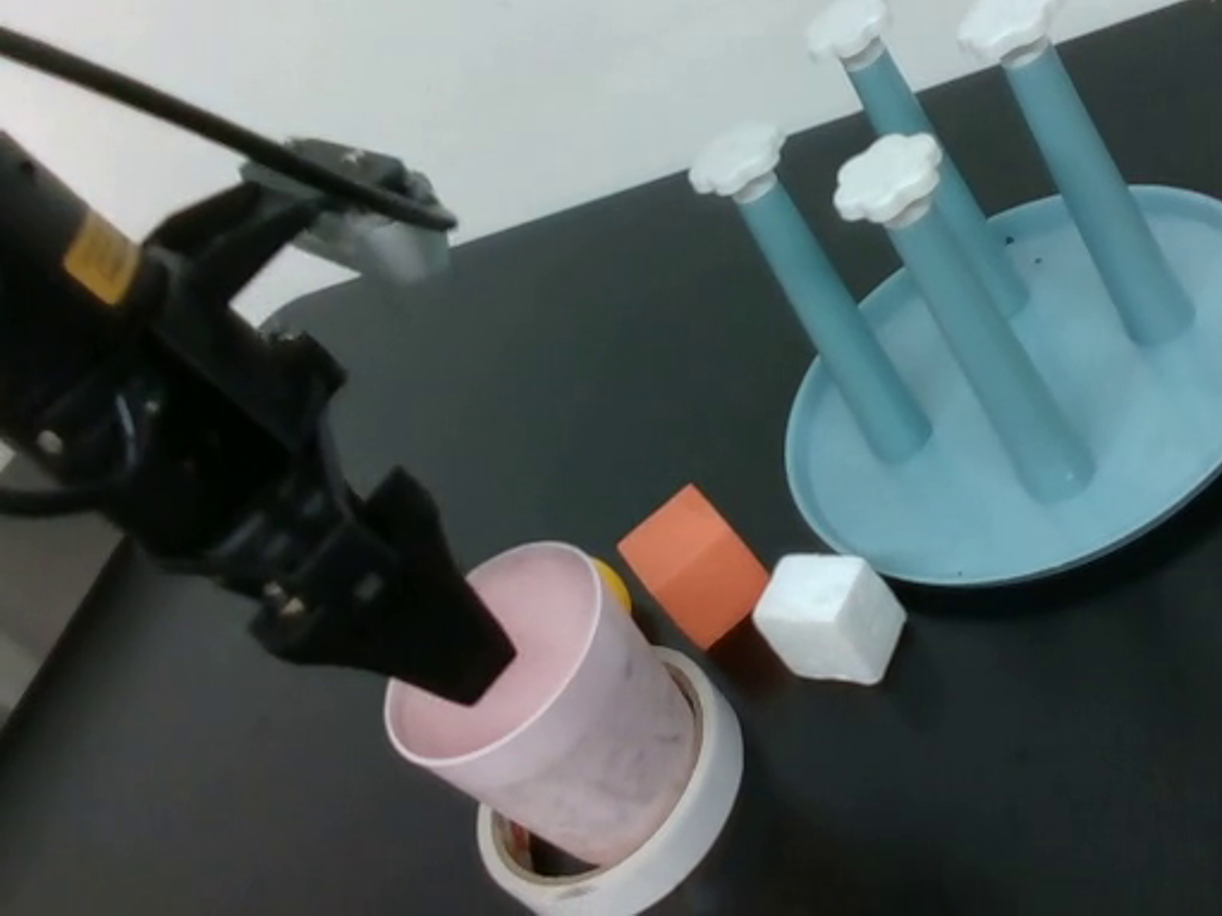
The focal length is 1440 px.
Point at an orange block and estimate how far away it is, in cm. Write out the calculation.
Pixel: (697, 565)
Edge pixels: (653, 515), (743, 623)
Size in pixels = sqrt((743 - 653)^2 + (623 - 515)^2) = 141 px
Actual size: about 4.3 cm
Depth = focal length * actual size / size in pixels = 1440 * 4.3 / 141 = 43.9 cm
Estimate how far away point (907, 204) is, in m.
0.361
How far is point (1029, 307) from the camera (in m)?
0.482
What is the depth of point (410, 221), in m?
0.340
